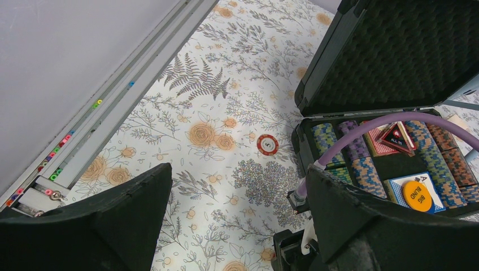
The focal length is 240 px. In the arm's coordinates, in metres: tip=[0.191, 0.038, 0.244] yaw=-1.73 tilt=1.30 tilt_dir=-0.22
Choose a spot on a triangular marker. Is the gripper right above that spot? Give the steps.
Triangular marker: pixel (395, 135)
Going straight down, the gripper lands at: (201, 214)
Gap right in the image ≈ 0.326 m
Gap up in the image ≈ 0.135 m
Image right, in the arm's axes = (cos(yaw), sin(yaw)) = (cos(-1.73), sin(-1.73)) = (-0.159, -0.987)
Image up, in the arm's axes = (-sin(yaw), cos(yaw)) = (0.987, -0.159)
Move = gap right × image right + gap up × image up = 0.326 × (-0.159, -0.987) + 0.135 × (0.987, -0.159) = (0.081, -0.343) m
New position = tip + move = (0.191, 0.038) + (0.081, -0.343) = (0.272, -0.305) m
Distance to move = √(0.081² + (-0.343)²) = 0.352 m
Lined up (within 0.02 m)? 0.352 ≥ 0.02, so no
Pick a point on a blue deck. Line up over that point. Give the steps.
Blue deck: pixel (402, 184)
Going straight down, the gripper lands at: (201, 214)
Gap right in the image ≈ 0.316 m
Gap up in the image ≈ 0.048 m
Image right, in the arm's axes = (cos(yaw), sin(yaw)) = (cos(-1.73), sin(-1.73)) = (-0.159, -0.987)
Image up, in the arm's axes = (-sin(yaw), cos(yaw)) = (0.987, -0.159)
Move = gap right × image right + gap up × image up = 0.316 × (-0.159, -0.987) + 0.048 × (0.987, -0.159) = (-0.003, -0.320) m
New position = tip + move = (0.191, 0.038) + (-0.003, -0.320) = (0.188, -0.282) m
Distance to move = √((-0.003)² + (-0.320)²) = 0.320 m
Lined up before the move (within 0.02 m)? 0.320 ≥ 0.02, so no
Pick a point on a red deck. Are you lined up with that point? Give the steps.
Red deck: pixel (377, 147)
Going straight down, the gripper lands at: (201, 214)
Gap right in the image ≈ 0.289 m
Gap up in the image ≈ 0.113 m
Image right, in the arm's axes = (cos(yaw), sin(yaw)) = (cos(-1.73), sin(-1.73)) = (-0.159, -0.987)
Image up, in the arm's axes = (-sin(yaw), cos(yaw)) = (0.987, -0.159)
Move = gap right × image right + gap up × image up = 0.289 × (-0.159, -0.987) + 0.113 × (0.987, -0.159) = (0.066, -0.303) m
New position = tip + move = (0.191, 0.038) + (0.066, -0.303) = (0.257, -0.265) m
Distance to move = √(0.066² + (-0.303)²) = 0.310 m
Lined up (within 0.02 m)? 0.310 ≥ 0.02, so no
